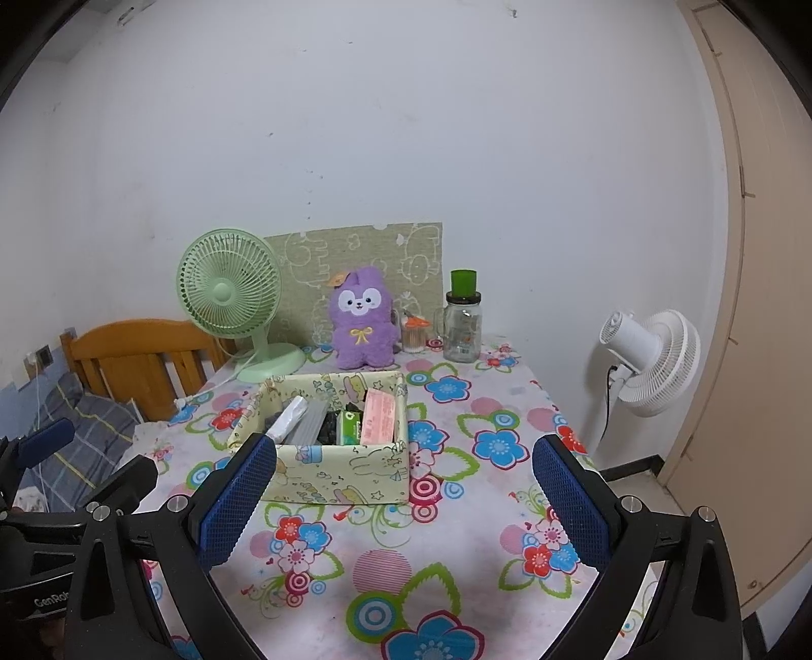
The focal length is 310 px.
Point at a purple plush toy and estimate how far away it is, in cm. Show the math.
Position in the image: (362, 319)
Endpoints: (332, 322), (391, 314)
Size in the image = √((391 − 332)² + (322 − 314)²) = 60 px
Physical size ≈ 12.7 cm
Distance = focal length × physical size / size in the image = 310 × 12.7 / 60 = 65.6 cm
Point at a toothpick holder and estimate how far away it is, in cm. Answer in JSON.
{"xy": [414, 333], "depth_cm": 68.9}
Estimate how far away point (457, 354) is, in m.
0.65
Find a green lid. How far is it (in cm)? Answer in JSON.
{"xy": [464, 283], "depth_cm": 59.4}
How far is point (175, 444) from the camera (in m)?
0.42
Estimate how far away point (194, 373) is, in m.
0.78
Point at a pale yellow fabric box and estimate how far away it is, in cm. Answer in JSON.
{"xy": [350, 470], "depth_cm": 29.9}
